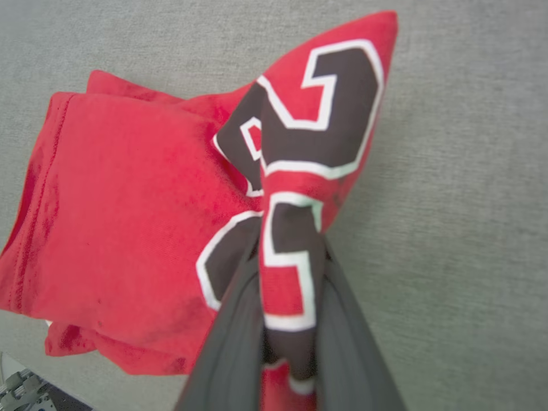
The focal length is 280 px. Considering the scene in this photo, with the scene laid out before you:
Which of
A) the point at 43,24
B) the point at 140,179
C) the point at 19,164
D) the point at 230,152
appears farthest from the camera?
the point at 43,24

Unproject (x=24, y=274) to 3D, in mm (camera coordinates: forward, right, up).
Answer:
(151, -135, -37)

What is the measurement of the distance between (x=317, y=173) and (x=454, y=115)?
0.11m

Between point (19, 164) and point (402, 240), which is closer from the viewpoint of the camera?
point (402, 240)

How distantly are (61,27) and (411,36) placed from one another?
299 millimetres

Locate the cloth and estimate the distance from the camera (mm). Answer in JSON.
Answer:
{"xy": [287, 171], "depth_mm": 64}

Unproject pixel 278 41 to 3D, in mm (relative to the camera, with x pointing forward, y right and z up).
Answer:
(171, 3, 102)

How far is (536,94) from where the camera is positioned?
124 mm

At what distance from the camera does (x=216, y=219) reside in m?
0.11

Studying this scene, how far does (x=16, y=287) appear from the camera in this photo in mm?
149

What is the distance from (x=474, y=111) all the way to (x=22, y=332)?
12.82 inches

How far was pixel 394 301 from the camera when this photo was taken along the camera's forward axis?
0.421 feet

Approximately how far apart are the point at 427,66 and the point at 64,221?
0.21 m

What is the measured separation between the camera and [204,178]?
0.381ft

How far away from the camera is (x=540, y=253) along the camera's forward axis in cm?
11.3

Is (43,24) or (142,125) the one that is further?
(43,24)

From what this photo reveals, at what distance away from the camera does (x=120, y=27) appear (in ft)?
0.73

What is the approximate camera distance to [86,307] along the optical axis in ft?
0.45
